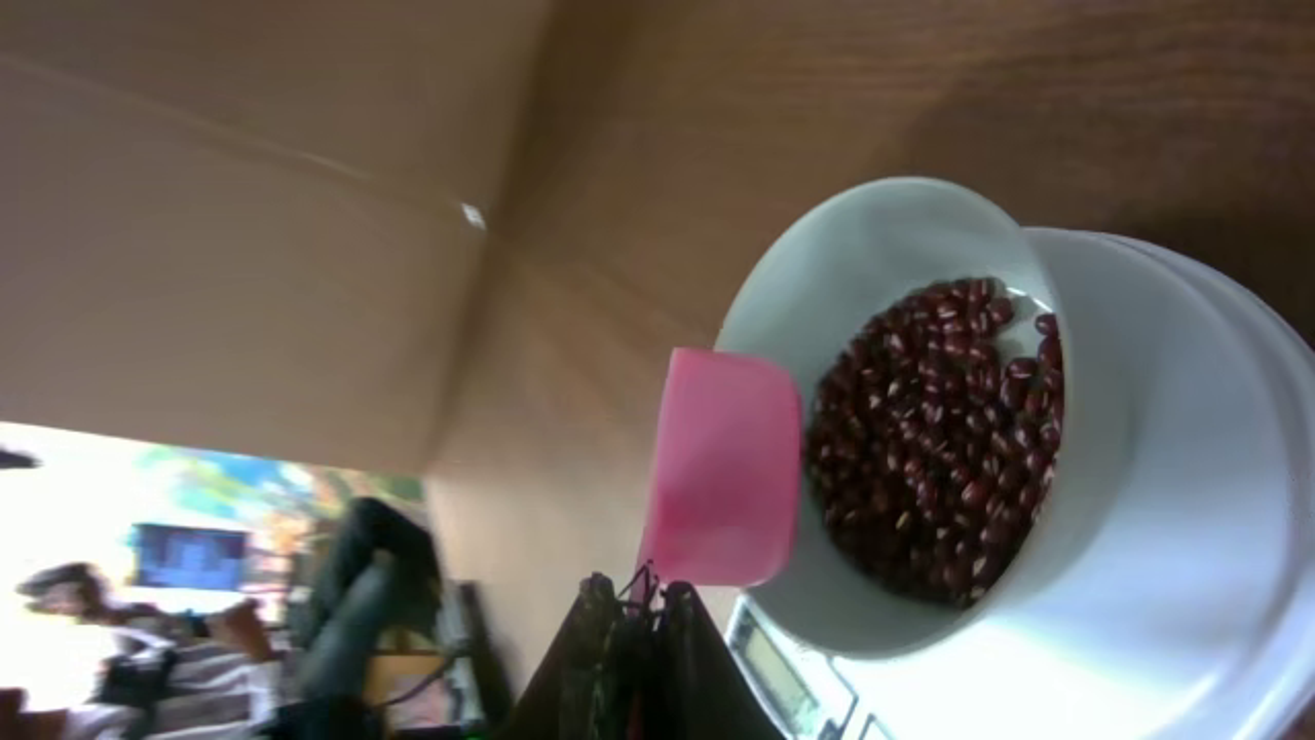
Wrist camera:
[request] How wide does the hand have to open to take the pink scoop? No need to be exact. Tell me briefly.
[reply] Probably around 1 inch.
